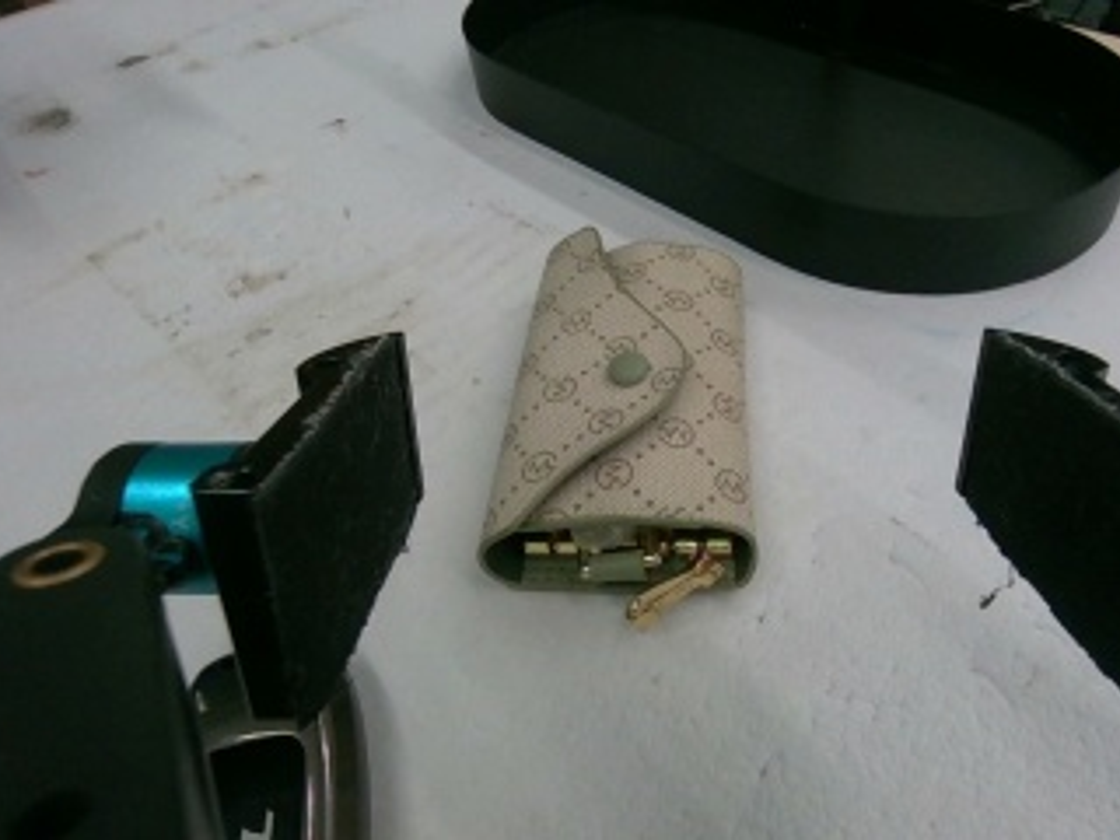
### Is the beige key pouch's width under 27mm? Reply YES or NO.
NO

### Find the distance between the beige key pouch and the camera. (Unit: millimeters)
175mm

